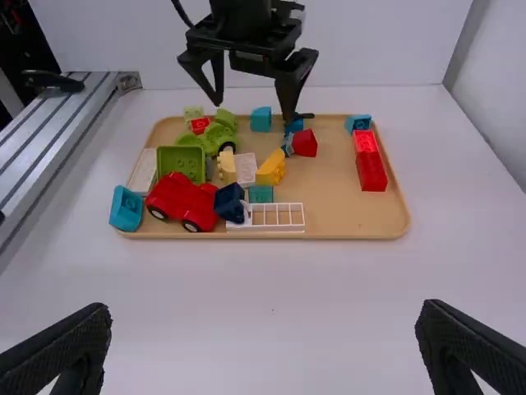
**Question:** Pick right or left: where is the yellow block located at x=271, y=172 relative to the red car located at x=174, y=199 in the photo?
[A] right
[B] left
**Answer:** A

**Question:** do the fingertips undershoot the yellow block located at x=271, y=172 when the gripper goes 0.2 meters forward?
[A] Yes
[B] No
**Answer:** A

